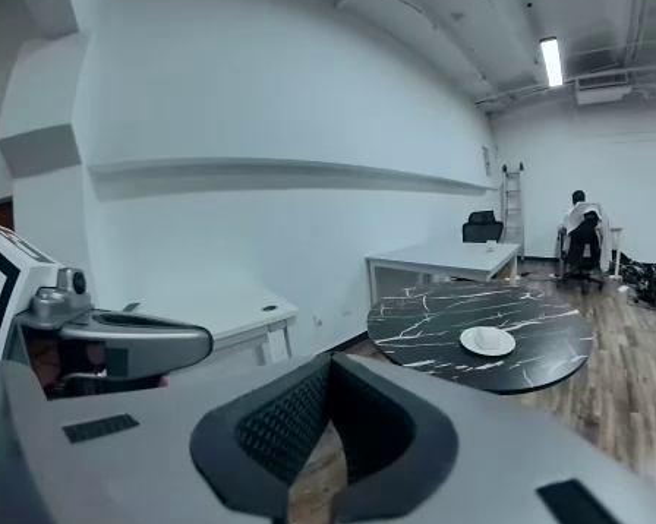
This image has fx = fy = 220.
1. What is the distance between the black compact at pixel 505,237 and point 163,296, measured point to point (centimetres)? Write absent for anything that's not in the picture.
absent
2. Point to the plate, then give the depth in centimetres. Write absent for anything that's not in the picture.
488,341, 51.4 cm
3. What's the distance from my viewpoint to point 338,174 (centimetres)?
159.6 cm.
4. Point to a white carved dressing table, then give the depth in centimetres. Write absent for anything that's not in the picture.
absent
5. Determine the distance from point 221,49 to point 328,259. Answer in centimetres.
159.1 cm.
